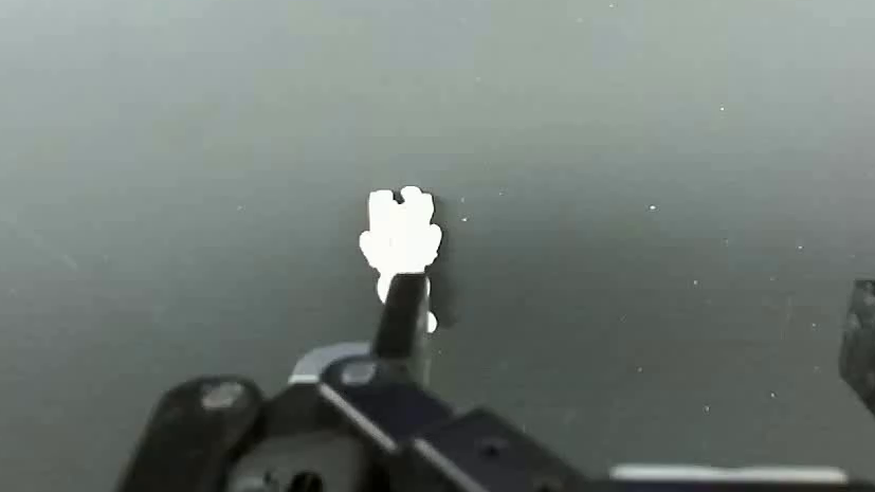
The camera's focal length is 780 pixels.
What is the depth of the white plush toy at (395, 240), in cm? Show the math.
Real span ≈ 5.1 cm
Opposite edges: (362, 250), (440, 229)
Apparent span = √((440 - 362)² + (250 - 229)²) = 81 px
Depth = focal length · real span / apparent span = 780 · 5.1 / 81 = 49.1 cm
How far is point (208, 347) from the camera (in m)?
0.527
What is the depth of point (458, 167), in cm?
49.2
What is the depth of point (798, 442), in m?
0.548
